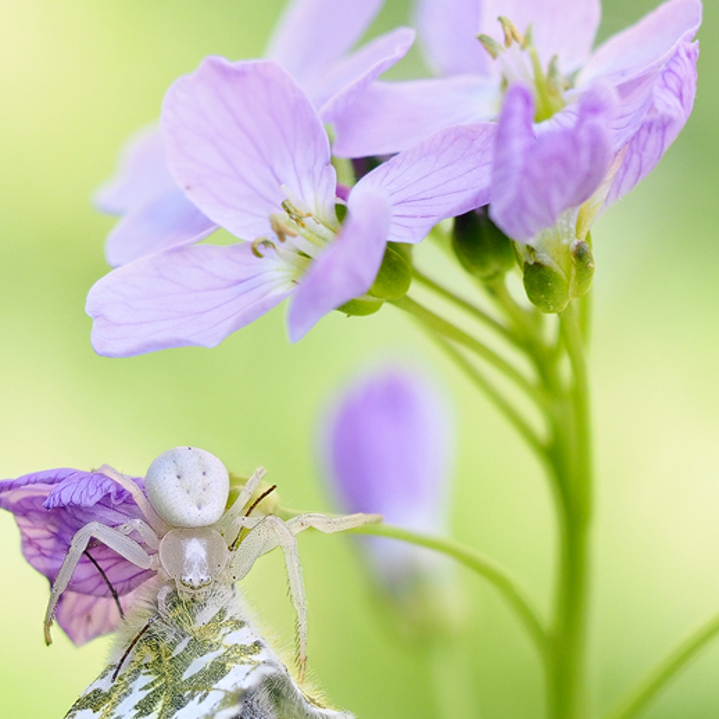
Input: How far is the flower cluster at pixel <392, 143> located from the white crab spider at pixel <199, 533> (cm)? Round it. Answer in JSON.
Output: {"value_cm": 2}
Input: What distance separates the green flower stem at pixel <705, 639> from the pale purple flower at pixel <275, 213> (cm)? Round it. Answer in JSON.
Output: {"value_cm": 3}
